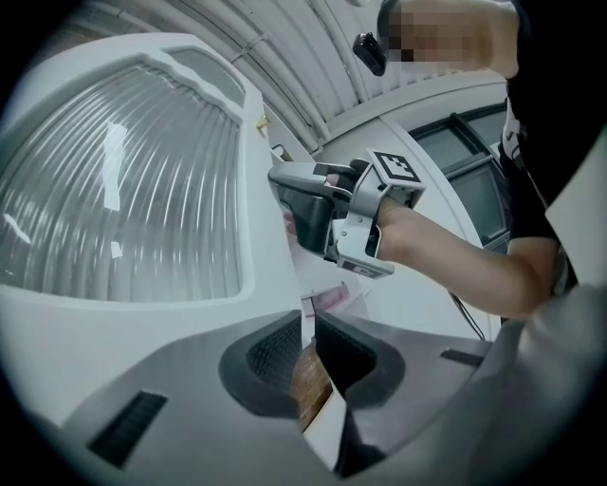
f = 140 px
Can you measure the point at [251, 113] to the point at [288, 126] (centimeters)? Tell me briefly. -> Measured in 3D, the distance from the point at [251, 113] to the point at [288, 126] is 108.9 centimeters.
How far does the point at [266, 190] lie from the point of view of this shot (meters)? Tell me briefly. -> The distance from the camera to the point at [266, 190] is 0.170 meters.
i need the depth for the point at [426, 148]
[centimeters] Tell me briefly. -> In camera coordinates, the point at [426, 148] has a depth of 124.9 centimeters.
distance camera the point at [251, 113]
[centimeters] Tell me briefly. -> The point at [251, 113] lies at roughly 18.3 centimeters from the camera.
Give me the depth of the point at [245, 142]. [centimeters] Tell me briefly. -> The point at [245, 142] sits 15.9 centimeters from the camera.
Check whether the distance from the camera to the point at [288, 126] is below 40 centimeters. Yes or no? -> no
